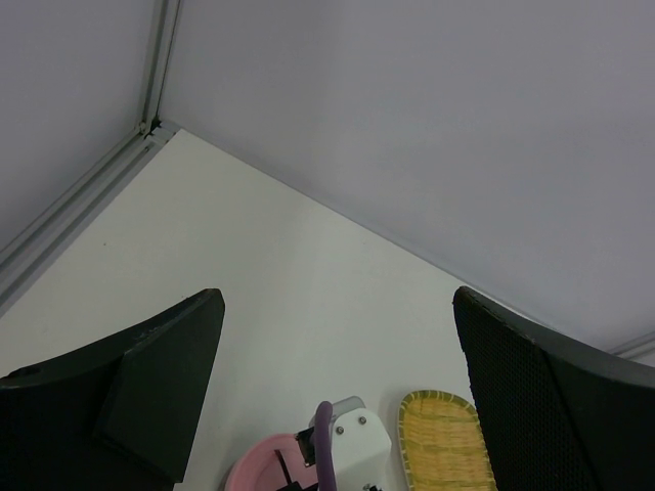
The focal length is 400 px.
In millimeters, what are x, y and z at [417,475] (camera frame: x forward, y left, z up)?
(539, -115, -311)

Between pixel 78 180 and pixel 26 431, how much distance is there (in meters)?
0.665

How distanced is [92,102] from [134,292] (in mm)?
274

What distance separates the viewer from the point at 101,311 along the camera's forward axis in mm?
492

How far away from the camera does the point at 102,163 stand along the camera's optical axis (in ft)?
2.131

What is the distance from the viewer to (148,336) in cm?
9.9

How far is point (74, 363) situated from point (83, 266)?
0.508m

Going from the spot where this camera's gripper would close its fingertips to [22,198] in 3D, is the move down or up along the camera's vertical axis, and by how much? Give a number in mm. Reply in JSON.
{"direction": "up", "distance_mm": 80}

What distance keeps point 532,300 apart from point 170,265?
0.772m

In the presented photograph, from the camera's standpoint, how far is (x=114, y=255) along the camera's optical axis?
1.773 ft

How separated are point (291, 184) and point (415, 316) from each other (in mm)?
353

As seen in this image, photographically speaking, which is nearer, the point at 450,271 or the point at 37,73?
the point at 37,73

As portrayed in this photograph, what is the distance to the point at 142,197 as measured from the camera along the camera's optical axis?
2.018 feet

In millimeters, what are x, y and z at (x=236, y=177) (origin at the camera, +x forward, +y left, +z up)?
(738, 177, 127)

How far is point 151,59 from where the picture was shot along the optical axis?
2.138ft

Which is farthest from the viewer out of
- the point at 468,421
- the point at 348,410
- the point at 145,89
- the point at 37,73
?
the point at 145,89

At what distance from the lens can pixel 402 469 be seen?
55.1 cm

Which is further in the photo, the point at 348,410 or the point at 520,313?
the point at 520,313

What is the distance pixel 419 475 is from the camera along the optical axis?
1.787ft

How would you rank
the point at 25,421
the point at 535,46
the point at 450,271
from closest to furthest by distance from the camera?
the point at 25,421
the point at 535,46
the point at 450,271

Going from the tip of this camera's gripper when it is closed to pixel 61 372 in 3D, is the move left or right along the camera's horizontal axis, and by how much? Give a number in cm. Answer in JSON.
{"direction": "left", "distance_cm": 5.2}

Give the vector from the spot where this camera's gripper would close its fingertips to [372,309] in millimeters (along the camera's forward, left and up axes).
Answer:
(550, -68, -91)

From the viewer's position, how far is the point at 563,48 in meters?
0.549

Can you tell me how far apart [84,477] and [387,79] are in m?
0.643

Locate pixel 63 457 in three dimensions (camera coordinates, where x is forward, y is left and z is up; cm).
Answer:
(7.0, 4.8, -3.8)

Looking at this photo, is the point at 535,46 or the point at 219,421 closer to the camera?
the point at 219,421

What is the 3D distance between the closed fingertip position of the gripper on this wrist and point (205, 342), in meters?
0.048
